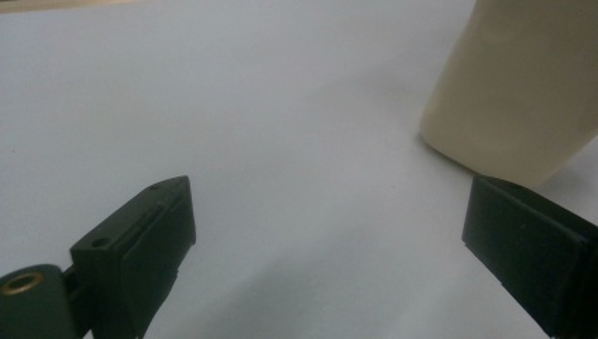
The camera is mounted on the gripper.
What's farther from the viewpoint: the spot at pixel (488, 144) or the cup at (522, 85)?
The spot at pixel (488, 144).
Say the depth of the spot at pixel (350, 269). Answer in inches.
5.8 inches.
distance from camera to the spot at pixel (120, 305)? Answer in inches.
2.4 inches.
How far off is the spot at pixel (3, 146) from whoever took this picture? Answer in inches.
6.9 inches.
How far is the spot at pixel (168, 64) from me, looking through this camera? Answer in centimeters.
24.9 centimeters.
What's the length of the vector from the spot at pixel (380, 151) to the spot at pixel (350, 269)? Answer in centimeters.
8.8 centimeters.
